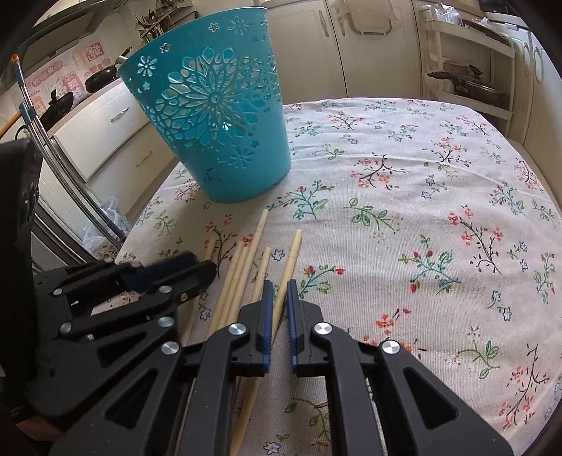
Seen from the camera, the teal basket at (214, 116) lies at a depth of 0.13 m.
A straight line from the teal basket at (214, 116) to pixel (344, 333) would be 0.15 m long.
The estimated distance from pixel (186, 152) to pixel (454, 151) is 0.27 m.
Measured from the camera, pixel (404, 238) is 0.13 m away.
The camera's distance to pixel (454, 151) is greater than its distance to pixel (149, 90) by 0.06 m.
